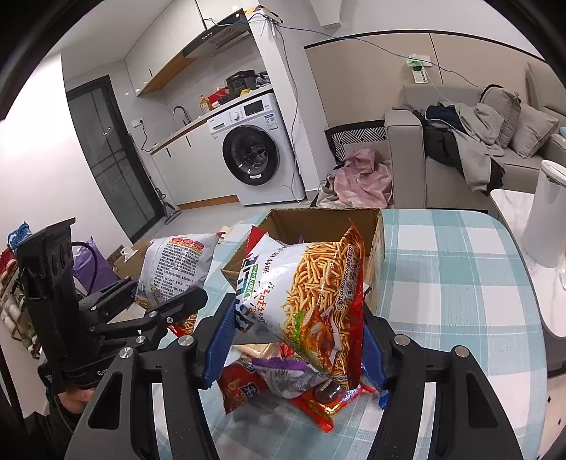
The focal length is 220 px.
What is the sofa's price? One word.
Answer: Unknown
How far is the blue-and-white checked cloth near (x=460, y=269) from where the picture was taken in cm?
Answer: 27.8 centimetres
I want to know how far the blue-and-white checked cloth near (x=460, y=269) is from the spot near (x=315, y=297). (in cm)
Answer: 32.6 centimetres
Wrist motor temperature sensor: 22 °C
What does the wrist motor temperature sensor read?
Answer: It reads 22 °C.
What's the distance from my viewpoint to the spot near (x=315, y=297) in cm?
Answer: 9.1 centimetres
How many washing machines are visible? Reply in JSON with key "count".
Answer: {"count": 1}
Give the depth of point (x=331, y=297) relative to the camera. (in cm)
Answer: 9.4 centimetres
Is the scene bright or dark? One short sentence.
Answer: The scene is bright and evenly lit.
